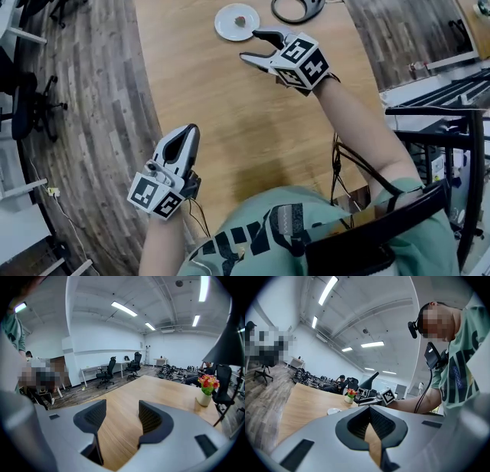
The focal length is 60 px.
Question: Looking at this photo, is the spot at pixel <376, 326> farther from the camera than the plate located at <334, 411>? Answer yes or no.
Answer: Yes

Question: Between the spot at pixel <340, 331> and the spot at pixel <341, 348>, which is at greater depth?
Answer: That would be the spot at pixel <341, 348>.

Question: distance camera the spot at pixel <407, 369>
Roughly is fine.
Answer: About 4.8 meters.

Question: 8 meters — is the spot at pixel <325, 374> closer than that to the camera? Answer yes or no.
Answer: Yes

Question: dist the spot at pixel <341, 348> to the spot at pixel <407, 369>? Roughly is fine.
Answer: Roughly 6.1 meters in a straight line.

